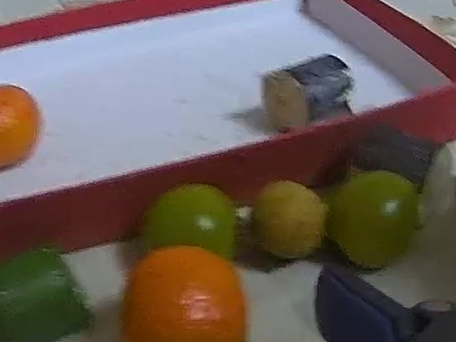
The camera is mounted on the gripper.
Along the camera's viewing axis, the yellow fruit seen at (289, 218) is 0.215 metres out.
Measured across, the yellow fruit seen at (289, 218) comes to 0.027 metres.
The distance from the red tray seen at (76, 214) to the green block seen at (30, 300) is 0.047 metres.
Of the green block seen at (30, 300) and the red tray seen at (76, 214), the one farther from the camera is the red tray.
